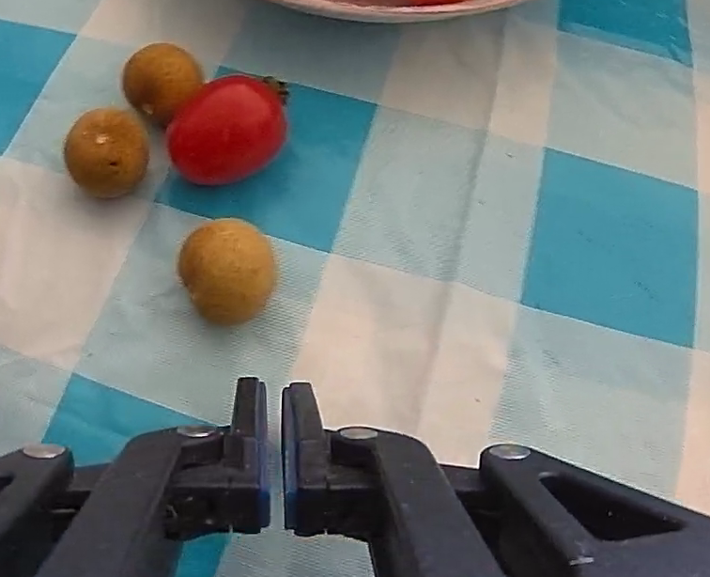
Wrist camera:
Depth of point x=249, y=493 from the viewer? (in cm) Around 9.3 centimeters.
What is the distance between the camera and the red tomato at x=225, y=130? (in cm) Around 19.1 centimeters.
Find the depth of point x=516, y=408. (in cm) Around 18.4 centimeters.
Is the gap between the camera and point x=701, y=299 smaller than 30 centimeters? Yes.
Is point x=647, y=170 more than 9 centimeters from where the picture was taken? Yes.
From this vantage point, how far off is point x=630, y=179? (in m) Around 0.216 meters.
